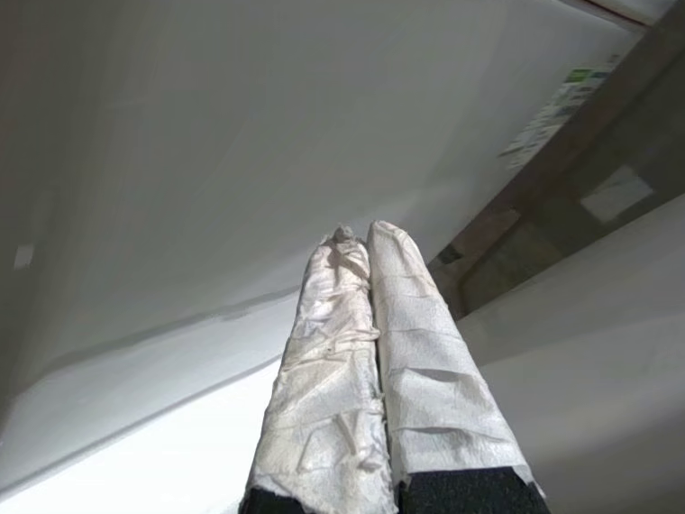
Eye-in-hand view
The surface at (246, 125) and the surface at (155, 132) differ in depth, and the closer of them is the surface at (155, 132).
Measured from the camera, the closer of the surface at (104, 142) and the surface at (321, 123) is the surface at (104, 142).
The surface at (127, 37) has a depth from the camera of 11.3cm.
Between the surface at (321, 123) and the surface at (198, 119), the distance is 5.0cm.
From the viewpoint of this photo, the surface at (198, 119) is 14.4cm away.
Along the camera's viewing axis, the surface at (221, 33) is 12.8cm out.
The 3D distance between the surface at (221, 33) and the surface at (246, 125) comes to 3.3cm.
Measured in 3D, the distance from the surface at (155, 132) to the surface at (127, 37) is 2.8cm.
